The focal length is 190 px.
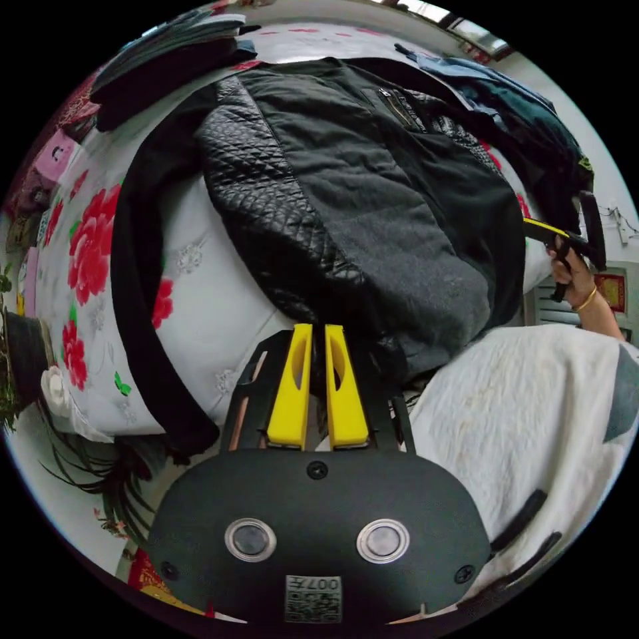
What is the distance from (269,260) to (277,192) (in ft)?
0.272

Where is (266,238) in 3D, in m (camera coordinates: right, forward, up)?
(-0.052, 0.160, 0.082)

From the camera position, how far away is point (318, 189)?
186 mm

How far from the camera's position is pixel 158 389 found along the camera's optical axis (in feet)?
0.519

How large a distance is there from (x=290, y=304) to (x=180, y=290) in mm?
140

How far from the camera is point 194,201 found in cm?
17.5

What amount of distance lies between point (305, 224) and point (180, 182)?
0.206 m

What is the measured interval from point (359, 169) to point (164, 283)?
0.288 meters

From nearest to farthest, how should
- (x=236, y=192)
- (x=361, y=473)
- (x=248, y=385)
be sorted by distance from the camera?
(x=361, y=473) → (x=248, y=385) → (x=236, y=192)

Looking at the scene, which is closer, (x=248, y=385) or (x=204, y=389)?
(x=248, y=385)

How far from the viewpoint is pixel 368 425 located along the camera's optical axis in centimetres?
6.6

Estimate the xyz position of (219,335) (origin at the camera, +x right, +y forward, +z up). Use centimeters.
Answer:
(-11.4, 18.9, -1.1)

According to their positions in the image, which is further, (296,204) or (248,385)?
(296,204)

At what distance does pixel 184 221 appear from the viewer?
17.6cm

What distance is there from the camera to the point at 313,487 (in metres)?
0.042

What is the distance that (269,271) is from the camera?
173 millimetres

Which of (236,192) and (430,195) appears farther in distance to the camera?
(430,195)

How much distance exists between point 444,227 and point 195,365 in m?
0.378

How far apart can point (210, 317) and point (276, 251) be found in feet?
0.346

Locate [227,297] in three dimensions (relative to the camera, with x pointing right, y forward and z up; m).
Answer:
(-0.104, 0.190, 0.031)

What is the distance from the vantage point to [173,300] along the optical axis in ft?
0.597

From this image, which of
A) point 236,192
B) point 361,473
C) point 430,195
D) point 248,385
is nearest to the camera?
point 361,473

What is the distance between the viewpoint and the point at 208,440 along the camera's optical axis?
0.180m
